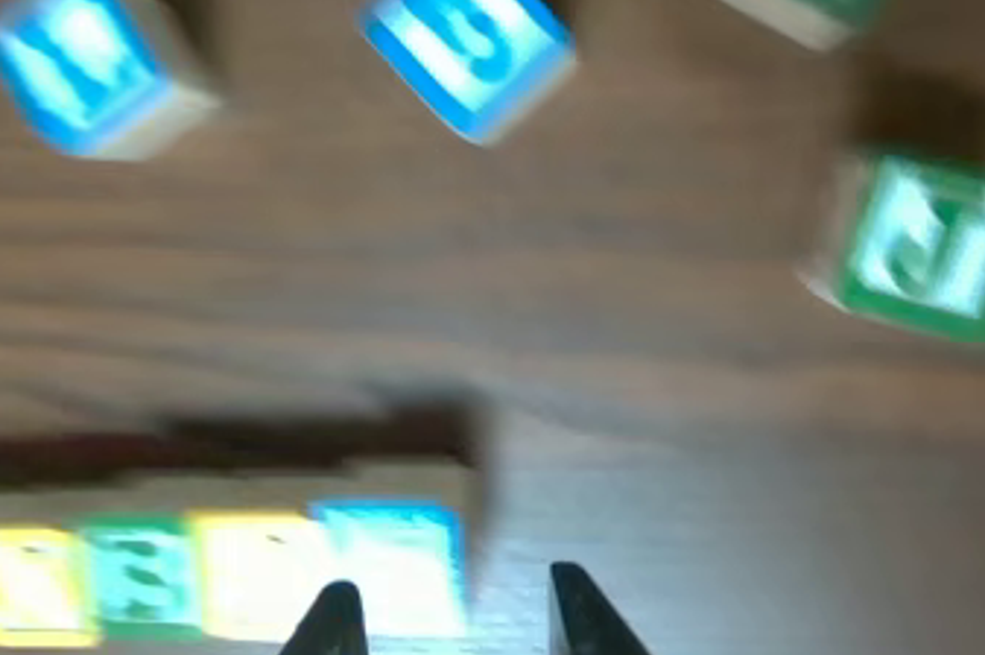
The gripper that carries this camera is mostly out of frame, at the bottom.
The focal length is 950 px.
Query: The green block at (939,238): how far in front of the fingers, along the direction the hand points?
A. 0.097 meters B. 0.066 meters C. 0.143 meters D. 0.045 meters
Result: A.
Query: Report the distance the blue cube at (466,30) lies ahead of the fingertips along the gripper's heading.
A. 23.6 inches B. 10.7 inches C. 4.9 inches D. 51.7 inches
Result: C.
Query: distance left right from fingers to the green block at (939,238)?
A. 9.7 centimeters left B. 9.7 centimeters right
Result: B.
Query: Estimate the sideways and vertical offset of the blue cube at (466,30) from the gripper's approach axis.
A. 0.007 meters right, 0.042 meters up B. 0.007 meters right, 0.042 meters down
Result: A.
